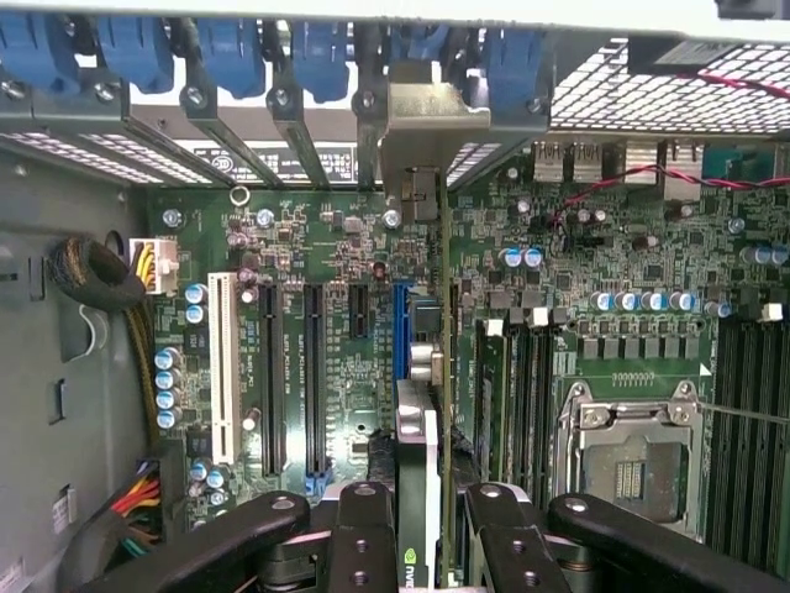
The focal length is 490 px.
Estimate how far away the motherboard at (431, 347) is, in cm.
24.0
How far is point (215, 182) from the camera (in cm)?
20.6
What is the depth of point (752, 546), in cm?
25.1
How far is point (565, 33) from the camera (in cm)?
10.9
